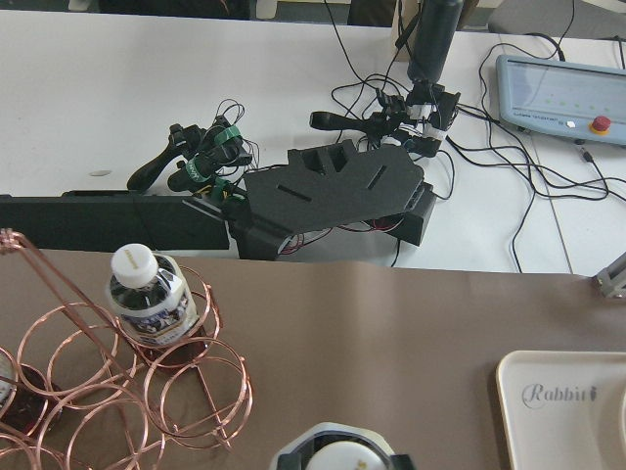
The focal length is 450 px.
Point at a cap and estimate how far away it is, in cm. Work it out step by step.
Location: (133, 261)
Edges: (134, 244), (134, 288)
Size in pixels = 288 - 244 = 44 px
Physical size ~ 3.2 cm
Distance from the camera = focal length * physical size / size in pixels = 450 * 3.2 / 44 = 32.7 cm
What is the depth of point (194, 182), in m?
0.596
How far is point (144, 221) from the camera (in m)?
0.548
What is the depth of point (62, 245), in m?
0.558
